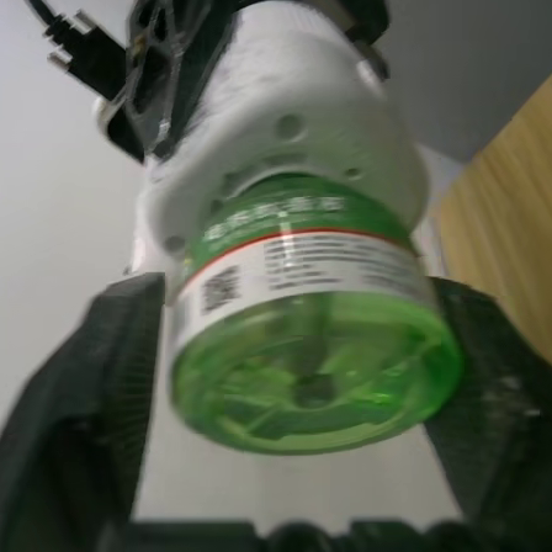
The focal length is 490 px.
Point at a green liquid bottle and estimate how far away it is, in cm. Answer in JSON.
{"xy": [286, 361], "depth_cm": 7.5}
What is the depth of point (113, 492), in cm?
7.0
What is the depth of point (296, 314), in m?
0.07
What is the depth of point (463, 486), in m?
0.08
